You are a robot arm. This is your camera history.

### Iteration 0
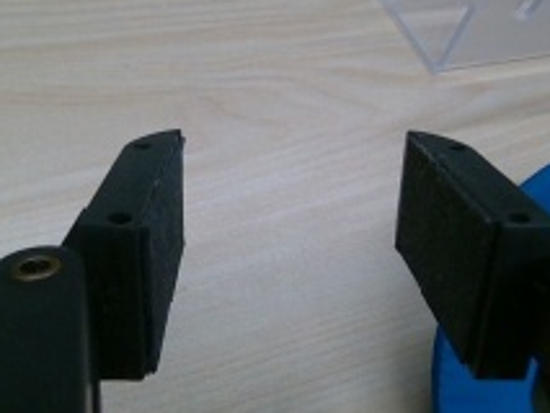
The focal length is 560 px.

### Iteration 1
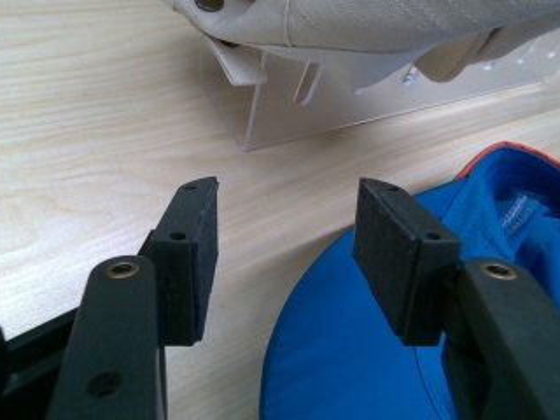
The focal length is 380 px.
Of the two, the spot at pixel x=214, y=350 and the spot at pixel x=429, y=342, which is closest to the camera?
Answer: the spot at pixel x=429, y=342
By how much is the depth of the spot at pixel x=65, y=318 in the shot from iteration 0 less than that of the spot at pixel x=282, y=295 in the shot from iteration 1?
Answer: 10.0 centimeters
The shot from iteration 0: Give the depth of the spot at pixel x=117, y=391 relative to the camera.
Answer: 14.7 centimeters
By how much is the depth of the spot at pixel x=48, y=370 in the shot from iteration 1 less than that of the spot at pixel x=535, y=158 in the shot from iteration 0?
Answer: 16.3 centimeters
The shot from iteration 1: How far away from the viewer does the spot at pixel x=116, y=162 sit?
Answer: 18.5 centimeters
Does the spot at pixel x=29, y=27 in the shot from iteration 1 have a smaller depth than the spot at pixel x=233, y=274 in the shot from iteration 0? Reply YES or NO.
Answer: NO
